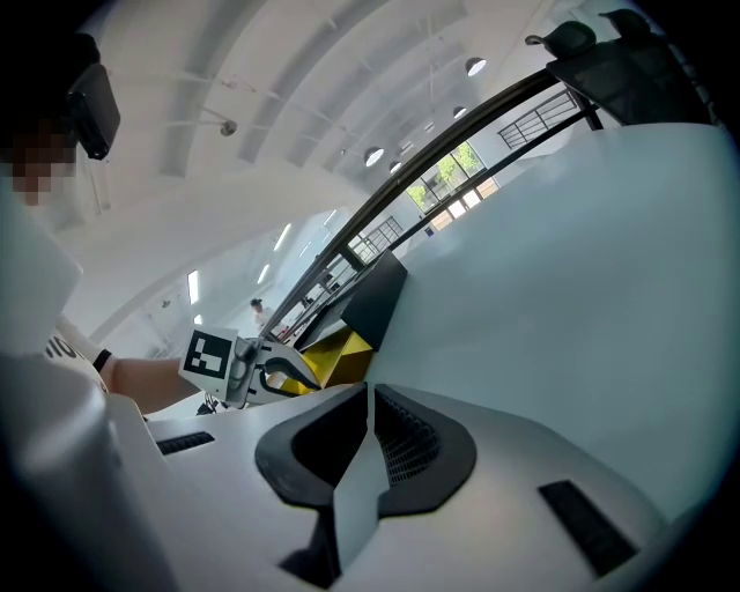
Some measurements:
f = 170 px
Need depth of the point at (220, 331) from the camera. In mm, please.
202 mm, roughly.
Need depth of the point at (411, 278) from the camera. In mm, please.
374 mm, roughly.
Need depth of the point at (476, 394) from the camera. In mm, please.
106 mm, roughly.
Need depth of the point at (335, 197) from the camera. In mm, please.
4507 mm, roughly.
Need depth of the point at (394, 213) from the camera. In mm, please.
6329 mm, roughly.
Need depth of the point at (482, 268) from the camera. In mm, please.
211 mm, roughly.
